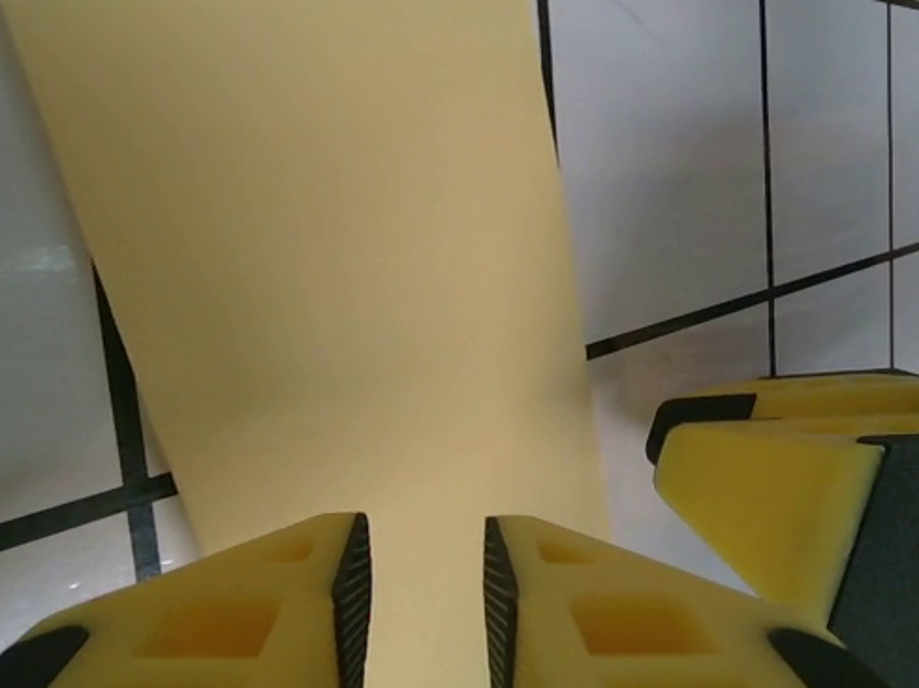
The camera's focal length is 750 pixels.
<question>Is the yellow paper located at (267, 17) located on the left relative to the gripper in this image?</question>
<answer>Yes.</answer>
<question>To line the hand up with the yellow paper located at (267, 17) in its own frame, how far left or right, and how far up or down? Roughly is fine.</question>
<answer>Left by 0.03 m / up by 0.06 m.</answer>
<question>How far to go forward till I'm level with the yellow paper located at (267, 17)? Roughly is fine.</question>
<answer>Approximately 0.06 m.</answer>
